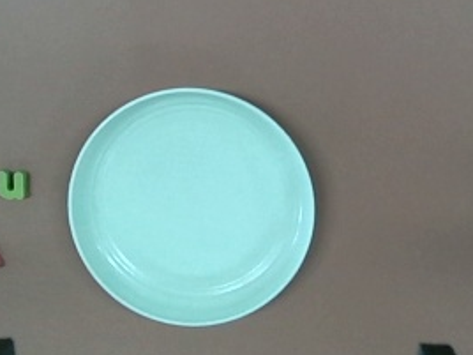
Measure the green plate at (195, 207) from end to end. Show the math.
True size ≈ 19.9 cm
Edge pixels: (67, 207), (315, 207)
Apparent size = 315 - 67 = 248 px
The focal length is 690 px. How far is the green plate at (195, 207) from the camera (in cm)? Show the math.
Depth = focal length × true size / apparent size = 690 × 19.9 / 248 = 55.4 cm
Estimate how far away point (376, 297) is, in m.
0.578
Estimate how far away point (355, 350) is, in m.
0.586
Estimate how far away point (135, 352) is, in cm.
59.7
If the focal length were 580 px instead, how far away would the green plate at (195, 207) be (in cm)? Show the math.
Depth = focal length × true size / apparent size = 580 × 19.9 / 248 = 46.5 cm
